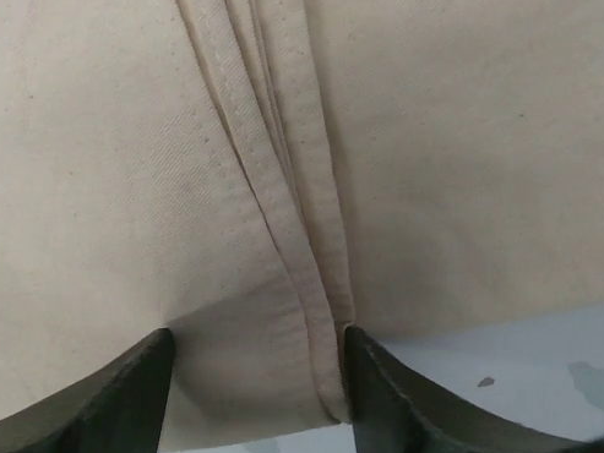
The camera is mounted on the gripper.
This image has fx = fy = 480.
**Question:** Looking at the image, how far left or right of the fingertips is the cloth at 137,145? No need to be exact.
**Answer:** 0.03m left

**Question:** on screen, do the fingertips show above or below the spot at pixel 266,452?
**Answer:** above

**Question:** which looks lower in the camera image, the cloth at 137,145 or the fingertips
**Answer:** the fingertips

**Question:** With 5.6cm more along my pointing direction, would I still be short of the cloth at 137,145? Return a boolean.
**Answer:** false

